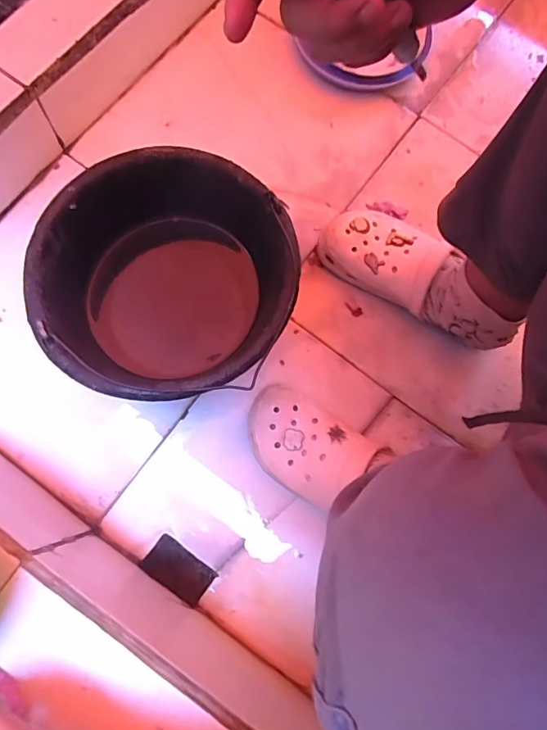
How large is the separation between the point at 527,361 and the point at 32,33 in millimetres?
683

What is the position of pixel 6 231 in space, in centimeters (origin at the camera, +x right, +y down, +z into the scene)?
(-37.9, -18.9, 63.6)

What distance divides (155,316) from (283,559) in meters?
0.37

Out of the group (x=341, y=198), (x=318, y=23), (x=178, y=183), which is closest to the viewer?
(x=318, y=23)

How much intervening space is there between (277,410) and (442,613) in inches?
17.00

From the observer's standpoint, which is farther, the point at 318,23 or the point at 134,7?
the point at 134,7

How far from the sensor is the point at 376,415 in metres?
0.64

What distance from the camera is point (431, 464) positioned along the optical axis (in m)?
0.22

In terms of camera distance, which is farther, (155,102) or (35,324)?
(155,102)

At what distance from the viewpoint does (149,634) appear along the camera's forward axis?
524 millimetres

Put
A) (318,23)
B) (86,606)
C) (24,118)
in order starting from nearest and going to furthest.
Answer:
(318,23)
(86,606)
(24,118)

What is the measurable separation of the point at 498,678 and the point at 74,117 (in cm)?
74.7

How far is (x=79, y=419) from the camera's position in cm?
60.6

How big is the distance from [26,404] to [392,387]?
0.50 meters

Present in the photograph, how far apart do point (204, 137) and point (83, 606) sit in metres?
0.64

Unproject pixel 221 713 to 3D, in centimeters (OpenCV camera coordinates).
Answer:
(-4.2, 28.0, 37.6)

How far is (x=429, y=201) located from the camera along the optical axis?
27.73 inches

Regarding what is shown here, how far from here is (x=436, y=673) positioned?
0.456 feet

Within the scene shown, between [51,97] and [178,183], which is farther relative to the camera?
[51,97]

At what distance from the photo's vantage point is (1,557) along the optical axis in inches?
14.79

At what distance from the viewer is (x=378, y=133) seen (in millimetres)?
713

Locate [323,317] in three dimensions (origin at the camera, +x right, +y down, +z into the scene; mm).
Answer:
(71, -68, 664)

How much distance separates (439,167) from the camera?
2.350 ft
